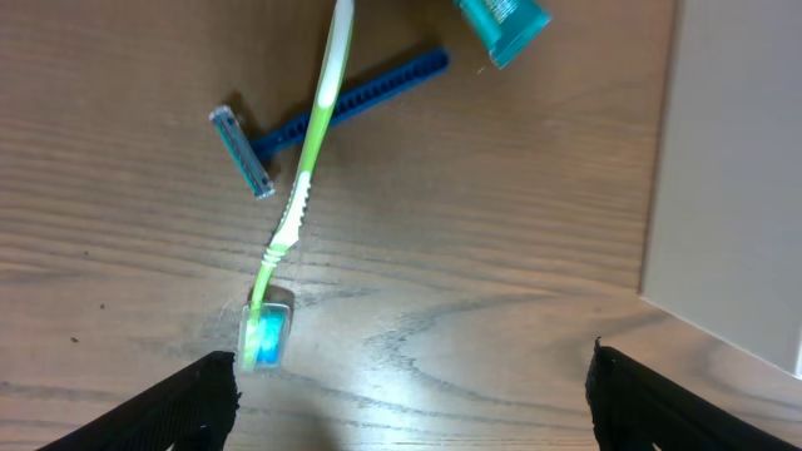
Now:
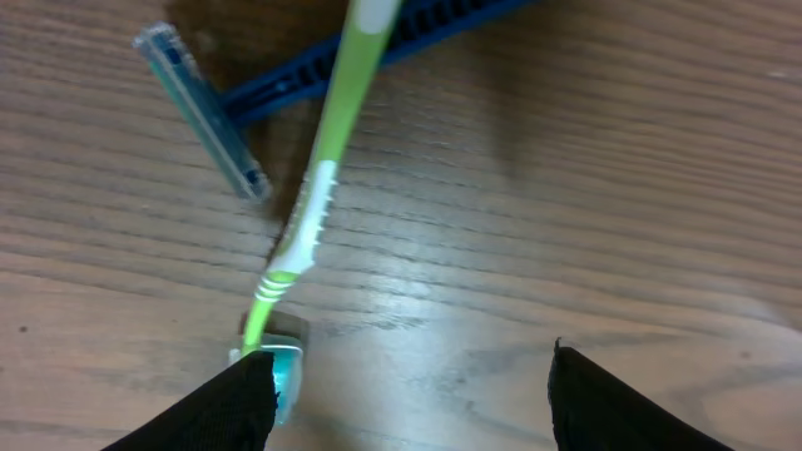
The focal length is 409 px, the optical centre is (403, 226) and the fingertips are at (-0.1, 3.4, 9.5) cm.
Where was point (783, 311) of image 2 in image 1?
[611, 273]
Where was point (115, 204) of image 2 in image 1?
[178, 213]
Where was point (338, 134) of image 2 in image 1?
[311, 157]
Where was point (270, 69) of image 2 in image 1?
[276, 129]
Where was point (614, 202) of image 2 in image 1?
[481, 200]
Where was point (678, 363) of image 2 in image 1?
[553, 318]
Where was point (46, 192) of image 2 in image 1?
[139, 207]
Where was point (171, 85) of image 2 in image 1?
[224, 138]
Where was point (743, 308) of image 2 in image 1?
[583, 272]
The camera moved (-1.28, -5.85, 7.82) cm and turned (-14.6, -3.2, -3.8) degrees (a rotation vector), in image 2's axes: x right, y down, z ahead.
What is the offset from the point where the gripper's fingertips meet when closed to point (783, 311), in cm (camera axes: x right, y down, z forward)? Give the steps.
In image 1: (611, 273)
Lens distortion: small
Without the rotation = (611, 273) rotated by (14.6, 3.2, 3.8) degrees = (640, 183)
Parallax in x = 640 - 783 = -143 px
Pixels from centre = 640 - 403 = 237 px
Depth = (focal length · move right - pixels from centre · move ahead) / parallax = (409 · (-1.28) - 237 · 7.82) / (-143) = (-523.52 - 1853.34) / (-143) = -2376.86 / (-143) = 16.6 cm
Right of the camera ≈ 15.7 cm
Down from the camera ≈ 3.5 cm
Offset = (right, down, depth) - fingertips = (15.7, 3.5, 16.6) - (-0.1, 3.4, 9.5) = (15.8, 0.1, 7.1) cm
Would the fingertips close on that exact spot? no
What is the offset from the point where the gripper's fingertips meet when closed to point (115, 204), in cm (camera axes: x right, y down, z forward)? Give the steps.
In image 1: (178, 213)
Lens distortion: small
Without the rotation = (178, 213) rotated by (14.6, 3.2, 3.8) degrees = (202, 93)
Parallax in y = 93 - 204 = -111 px
Pixels from centre = 93 - 226 = -133 px
Depth = (focal length · move down - pixels from centre · move ahead) / parallax = (409 · (-5.85) - (-133) · 7.82) / (-111) = (-2392.65 - (-1040.06)) / (-111) = -1352.59 / (-111) = 12.2 cm
Right of the camera = (x - centre x) · depth / focal length = (115 - 403) · 12.2 / 409 = -8.6 cm
Down from the camera = (y - centre y) · depth / focal length = (204 - 226) · 12.2 / 409 = -0.7 cm
Offset = (right, down, depth) - fingertips = (-8.6, -0.7, 12.2) - (-0.1, 3.4, 9.5) = (-8.5, -4.1, 2.7) cm
Would the fingertips close on that exact spot? no
